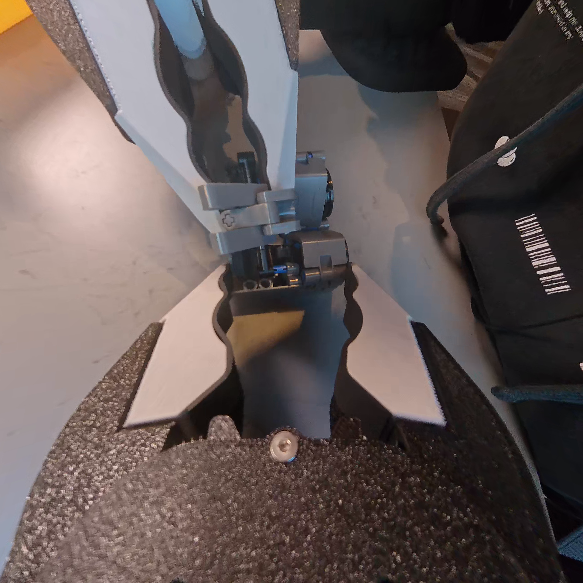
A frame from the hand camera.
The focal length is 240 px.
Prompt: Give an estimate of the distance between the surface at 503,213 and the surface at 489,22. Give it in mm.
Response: 225 mm

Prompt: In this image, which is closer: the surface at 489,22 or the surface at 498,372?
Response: the surface at 498,372

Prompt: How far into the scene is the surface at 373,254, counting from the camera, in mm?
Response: 193 mm

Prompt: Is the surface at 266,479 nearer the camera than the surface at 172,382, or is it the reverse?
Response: the surface at 266,479

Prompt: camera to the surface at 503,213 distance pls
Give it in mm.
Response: 163 mm

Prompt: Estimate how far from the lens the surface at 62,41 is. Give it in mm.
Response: 82 mm

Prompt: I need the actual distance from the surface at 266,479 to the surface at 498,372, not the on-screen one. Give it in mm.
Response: 223 mm

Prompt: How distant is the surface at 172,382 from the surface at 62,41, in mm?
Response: 119 mm

